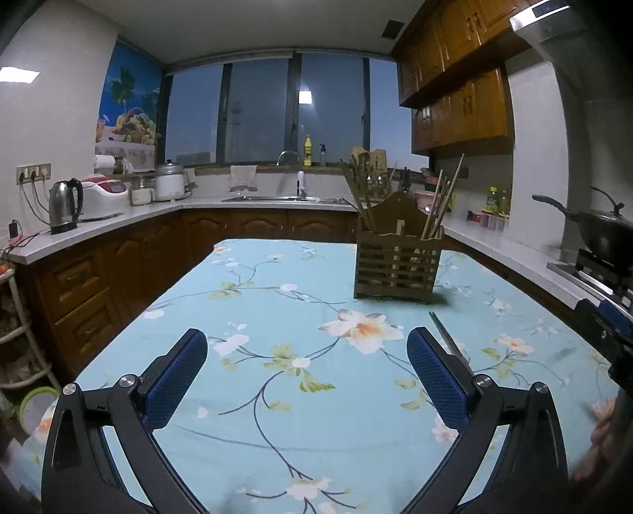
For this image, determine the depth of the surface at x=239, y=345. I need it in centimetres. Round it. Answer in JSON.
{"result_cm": 27}

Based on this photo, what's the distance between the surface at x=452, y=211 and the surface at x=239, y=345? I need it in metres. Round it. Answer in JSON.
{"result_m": 1.44}

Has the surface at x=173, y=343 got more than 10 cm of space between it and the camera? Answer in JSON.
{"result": true}

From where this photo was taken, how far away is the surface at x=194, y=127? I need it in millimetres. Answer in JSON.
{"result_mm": 1910}

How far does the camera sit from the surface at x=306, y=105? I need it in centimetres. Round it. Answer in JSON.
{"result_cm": 186}

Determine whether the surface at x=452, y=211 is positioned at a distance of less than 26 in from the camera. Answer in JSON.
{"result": false}

